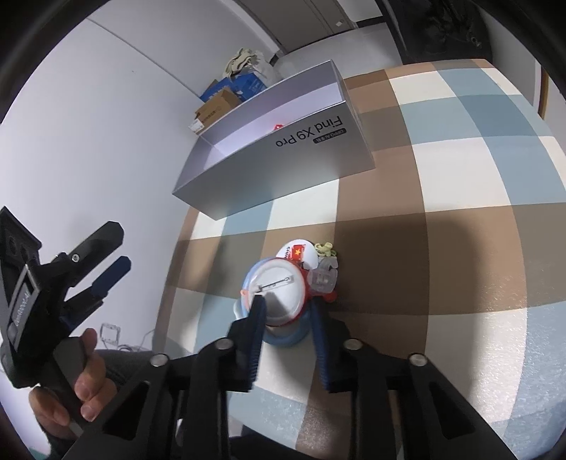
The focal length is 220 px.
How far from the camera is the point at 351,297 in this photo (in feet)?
0.410

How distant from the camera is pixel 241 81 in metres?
1.005

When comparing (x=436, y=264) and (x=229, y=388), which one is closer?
(x=229, y=388)

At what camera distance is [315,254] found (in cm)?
14.2

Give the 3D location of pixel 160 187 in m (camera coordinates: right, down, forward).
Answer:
(-0.629, -0.286, 0.902)

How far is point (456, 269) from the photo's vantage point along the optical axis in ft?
0.307

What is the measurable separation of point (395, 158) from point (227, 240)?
0.170 metres

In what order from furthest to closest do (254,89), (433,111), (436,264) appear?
1. (254,89)
2. (433,111)
3. (436,264)

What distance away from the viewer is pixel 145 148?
0.815m

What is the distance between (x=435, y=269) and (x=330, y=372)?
82 millimetres

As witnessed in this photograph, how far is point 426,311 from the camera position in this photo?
96mm

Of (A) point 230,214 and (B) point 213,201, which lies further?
(A) point 230,214

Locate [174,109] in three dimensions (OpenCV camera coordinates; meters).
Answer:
(-0.636, -0.760, 0.915)

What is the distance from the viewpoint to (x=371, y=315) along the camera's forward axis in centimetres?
11.4

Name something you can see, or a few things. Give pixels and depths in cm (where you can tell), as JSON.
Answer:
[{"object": "white pin badge", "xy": [279, 287], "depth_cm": 12.5}, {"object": "flag badge", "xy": [301, 253], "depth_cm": 14.8}, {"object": "clear clip", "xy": [324, 278]}, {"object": "open grey box", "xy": [283, 166], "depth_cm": 15.9}]

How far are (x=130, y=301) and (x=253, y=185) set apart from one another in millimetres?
947

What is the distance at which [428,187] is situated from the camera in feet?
0.392

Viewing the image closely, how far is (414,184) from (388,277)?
0.218ft
